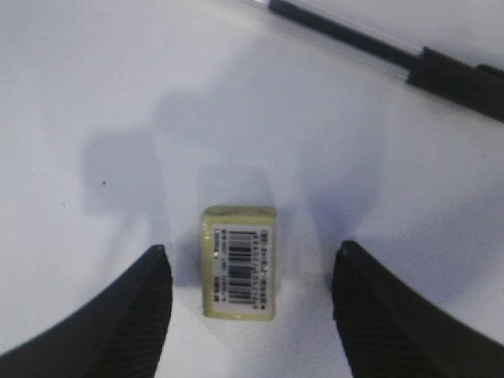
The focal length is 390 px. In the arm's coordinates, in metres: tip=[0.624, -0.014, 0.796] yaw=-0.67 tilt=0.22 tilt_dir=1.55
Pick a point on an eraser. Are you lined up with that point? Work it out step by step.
Eraser: pixel (239, 271)
Where the gripper would land: (249, 255)
Offset right in the picture: about -0.002 m
Offset up in the picture: about -0.001 m
Picture right, in the arm's axes = (cos(yaw), sin(yaw)) = (cos(-0.67), sin(-0.67)) = (0.784, -0.621)
Picture up, in the arm's axes = (-sin(yaw), cos(yaw)) = (0.621, 0.784)
Move = offset right * picture right + offset up * picture up = -0.002 * (0.784, -0.621) + (-0.001) * (0.621, 0.784) = (-0.002, 0.000) m
New position = tip + move = (0.624, -0.014) + (-0.002, 0.000) = (0.622, -0.014) m
Distance to move = sqrt((-0.002)^2 + 0.000^2) = 0.002 m
Lined up (within 0.02 m)? 0.002 < 0.02, so yes
